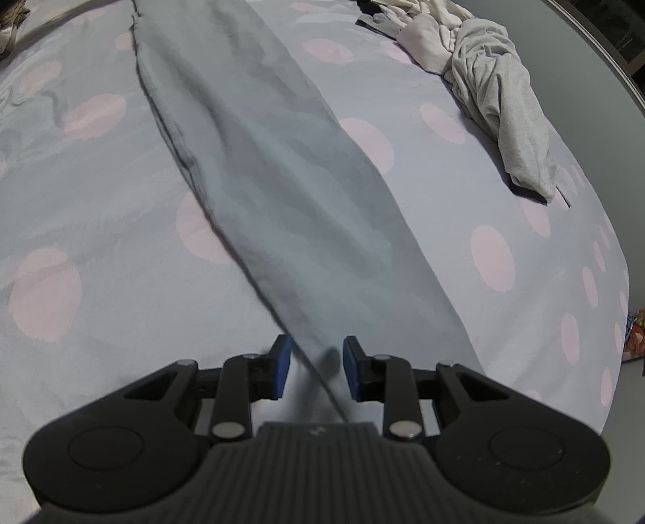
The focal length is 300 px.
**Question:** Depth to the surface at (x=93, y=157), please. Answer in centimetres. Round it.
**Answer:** Roughly 18 cm from the viewpoint.

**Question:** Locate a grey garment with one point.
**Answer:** (x=282, y=181)

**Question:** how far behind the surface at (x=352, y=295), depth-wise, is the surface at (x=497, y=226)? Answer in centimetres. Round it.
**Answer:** I'd say 9 cm.

